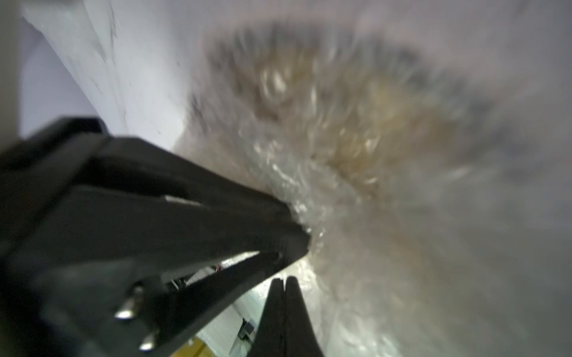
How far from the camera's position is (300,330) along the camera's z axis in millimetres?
64

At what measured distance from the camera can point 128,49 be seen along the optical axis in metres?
0.16

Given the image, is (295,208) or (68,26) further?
(68,26)

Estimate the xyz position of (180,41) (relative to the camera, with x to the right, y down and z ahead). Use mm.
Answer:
(-55, -68, 109)

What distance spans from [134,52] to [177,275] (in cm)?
16.5

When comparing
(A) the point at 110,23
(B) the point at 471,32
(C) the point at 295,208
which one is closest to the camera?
(B) the point at 471,32

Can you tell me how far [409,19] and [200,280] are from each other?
0.357 ft

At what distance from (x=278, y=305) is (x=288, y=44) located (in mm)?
88

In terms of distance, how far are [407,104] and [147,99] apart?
214mm

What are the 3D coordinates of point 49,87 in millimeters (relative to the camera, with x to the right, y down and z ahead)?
(-476, -170, 409)

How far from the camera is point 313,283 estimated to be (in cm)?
11.0

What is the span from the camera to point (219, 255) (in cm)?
6.7

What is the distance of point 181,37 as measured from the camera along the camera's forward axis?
107 millimetres

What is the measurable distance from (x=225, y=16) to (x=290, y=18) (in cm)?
3.3

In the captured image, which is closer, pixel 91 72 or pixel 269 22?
pixel 269 22

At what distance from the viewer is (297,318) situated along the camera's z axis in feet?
0.23

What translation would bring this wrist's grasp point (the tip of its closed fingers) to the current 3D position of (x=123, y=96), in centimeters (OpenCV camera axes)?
(-18.8, -13.9, 14.1)

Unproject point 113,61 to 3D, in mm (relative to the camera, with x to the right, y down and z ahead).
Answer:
(-165, -105, 195)

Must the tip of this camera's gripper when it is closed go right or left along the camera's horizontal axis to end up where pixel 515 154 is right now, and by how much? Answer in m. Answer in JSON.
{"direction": "right", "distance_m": 0.055}

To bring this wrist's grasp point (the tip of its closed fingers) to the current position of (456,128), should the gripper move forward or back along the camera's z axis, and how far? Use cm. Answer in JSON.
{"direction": "back", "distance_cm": 4.4}

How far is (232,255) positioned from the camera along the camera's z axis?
0.231 ft

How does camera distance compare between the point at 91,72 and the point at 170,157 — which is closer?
the point at 170,157

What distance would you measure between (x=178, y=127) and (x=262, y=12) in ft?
0.44

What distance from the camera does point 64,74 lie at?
0.42 m

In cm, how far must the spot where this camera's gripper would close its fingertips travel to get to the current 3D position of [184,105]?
13.1

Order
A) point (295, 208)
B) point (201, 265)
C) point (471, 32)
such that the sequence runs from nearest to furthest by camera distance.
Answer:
point (471, 32) < point (201, 265) < point (295, 208)

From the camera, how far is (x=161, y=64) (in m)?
0.14
